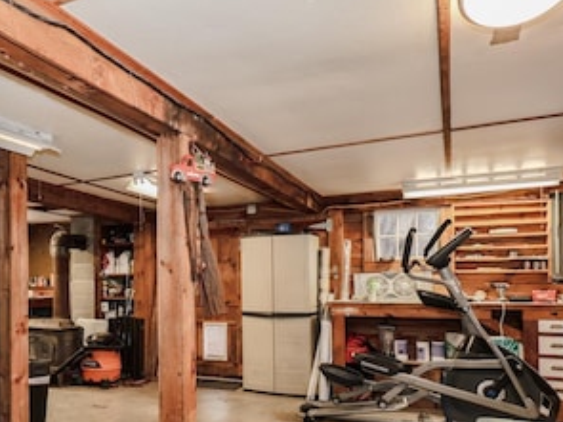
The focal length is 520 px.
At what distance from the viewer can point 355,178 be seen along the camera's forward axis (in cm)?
552

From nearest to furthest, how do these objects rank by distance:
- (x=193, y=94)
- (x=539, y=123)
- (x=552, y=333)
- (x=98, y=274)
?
(x=193, y=94) < (x=539, y=123) < (x=552, y=333) < (x=98, y=274)

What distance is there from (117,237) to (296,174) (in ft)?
9.59

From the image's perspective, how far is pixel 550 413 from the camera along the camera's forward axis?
338 centimetres

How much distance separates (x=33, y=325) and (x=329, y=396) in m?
3.47

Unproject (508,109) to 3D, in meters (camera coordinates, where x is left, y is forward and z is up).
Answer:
(-1.26, 3.61, 0.56)

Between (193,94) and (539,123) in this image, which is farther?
(539,123)

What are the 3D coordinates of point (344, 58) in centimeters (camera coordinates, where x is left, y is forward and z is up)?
(-24, 263, 67)

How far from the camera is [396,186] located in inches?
235

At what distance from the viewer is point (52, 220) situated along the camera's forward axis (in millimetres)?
7083

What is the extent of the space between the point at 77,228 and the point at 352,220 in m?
3.57

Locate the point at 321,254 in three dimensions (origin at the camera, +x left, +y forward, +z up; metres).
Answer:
(-0.41, 6.43, -0.54)

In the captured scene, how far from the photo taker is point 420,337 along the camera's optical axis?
20.2 ft

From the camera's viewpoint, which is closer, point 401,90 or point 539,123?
point 401,90

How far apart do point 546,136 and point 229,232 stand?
148 inches

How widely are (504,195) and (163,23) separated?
4.96 meters

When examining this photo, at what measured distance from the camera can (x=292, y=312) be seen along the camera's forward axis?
6.04 metres

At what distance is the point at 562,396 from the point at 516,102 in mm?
3148

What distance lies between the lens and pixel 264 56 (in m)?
2.50

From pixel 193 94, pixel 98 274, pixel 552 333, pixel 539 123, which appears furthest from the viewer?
pixel 98 274

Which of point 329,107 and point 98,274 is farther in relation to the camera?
point 98,274

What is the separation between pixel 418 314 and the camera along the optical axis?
551cm

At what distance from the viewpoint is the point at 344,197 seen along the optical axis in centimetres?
650
